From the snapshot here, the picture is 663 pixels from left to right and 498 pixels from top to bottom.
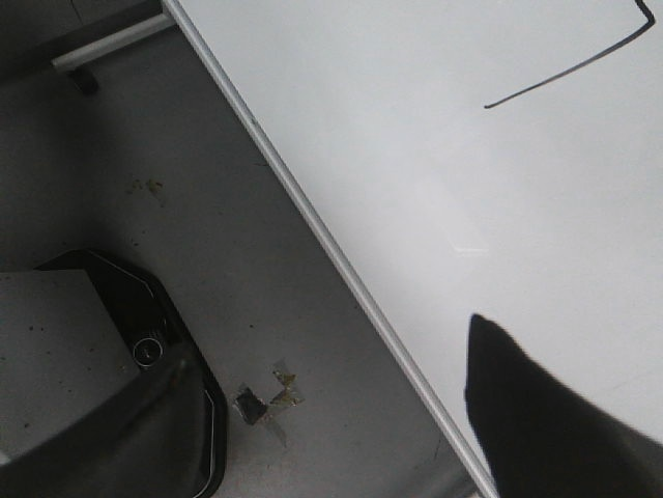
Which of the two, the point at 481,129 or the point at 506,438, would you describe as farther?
the point at 481,129

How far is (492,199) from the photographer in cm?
37.5

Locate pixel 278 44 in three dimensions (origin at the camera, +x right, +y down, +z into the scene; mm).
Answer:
(-45, -175, 464)

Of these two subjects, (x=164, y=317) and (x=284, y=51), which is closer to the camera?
(x=284, y=51)

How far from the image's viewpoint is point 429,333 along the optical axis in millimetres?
446

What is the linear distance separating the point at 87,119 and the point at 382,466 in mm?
1028

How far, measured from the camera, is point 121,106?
4.028ft

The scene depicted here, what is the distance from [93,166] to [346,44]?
94.3 cm

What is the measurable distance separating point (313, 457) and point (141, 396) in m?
1.078

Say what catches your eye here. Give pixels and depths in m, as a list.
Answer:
- metal bar (105, 47): 1.210 m

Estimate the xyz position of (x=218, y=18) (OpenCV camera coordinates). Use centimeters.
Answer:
(-10.8, -21.4, 50.4)

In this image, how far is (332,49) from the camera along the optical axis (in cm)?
42.8

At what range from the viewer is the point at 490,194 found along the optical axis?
14.77 inches

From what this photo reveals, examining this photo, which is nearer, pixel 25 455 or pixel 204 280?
pixel 25 455

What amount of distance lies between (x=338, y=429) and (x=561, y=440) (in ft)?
3.579

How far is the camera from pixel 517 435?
89 mm

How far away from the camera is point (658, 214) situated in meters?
0.309

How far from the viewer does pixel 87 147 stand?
119.0cm
